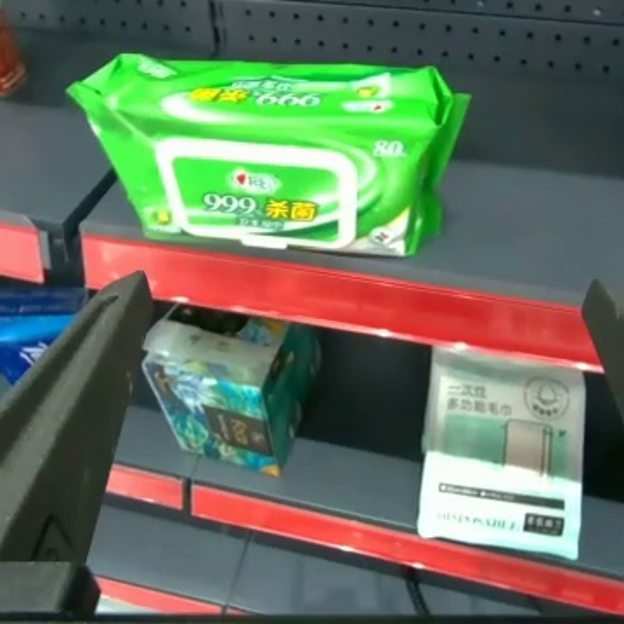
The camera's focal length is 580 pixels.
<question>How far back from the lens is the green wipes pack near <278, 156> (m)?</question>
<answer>0.303 m</answer>
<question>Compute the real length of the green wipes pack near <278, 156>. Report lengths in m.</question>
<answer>0.197 m</answer>
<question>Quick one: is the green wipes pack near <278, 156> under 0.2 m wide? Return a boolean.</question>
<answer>true</answer>
